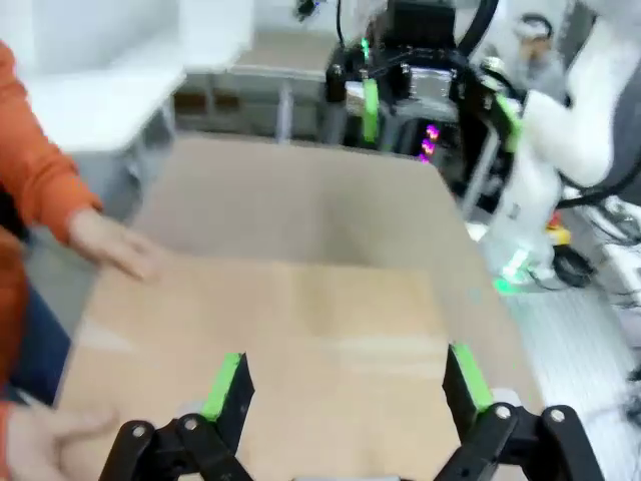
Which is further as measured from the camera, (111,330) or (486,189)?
(486,189)

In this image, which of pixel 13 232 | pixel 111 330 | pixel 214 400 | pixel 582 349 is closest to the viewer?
pixel 214 400

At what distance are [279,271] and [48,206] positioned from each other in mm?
276

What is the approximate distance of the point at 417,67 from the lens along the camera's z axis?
238 millimetres

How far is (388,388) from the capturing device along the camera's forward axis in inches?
11.41

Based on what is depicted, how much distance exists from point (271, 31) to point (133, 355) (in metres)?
2.374

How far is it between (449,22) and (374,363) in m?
0.292

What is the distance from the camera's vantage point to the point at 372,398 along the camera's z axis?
0.281 m

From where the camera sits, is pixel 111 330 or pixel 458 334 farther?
pixel 458 334

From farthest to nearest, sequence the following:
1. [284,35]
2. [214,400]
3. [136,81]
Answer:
[284,35] → [136,81] → [214,400]

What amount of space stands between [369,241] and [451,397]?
1.497 ft

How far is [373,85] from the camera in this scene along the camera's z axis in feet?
0.718

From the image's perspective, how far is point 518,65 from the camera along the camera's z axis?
1.547 meters

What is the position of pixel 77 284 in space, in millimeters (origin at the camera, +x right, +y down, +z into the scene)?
(-1140, 179, 1437)

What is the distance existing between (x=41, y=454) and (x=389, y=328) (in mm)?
332

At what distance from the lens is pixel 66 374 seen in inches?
9.80

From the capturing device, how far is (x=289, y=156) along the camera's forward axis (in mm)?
734

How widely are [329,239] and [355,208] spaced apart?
0.102 metres

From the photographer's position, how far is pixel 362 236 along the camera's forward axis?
579 mm

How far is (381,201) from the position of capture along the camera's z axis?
65.9 cm

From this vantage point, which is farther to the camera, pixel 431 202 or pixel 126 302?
pixel 431 202

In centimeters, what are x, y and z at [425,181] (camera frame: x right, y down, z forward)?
(22.1, -13.5, 73.8)

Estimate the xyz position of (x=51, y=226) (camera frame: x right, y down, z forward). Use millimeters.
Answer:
(-306, -22, 334)
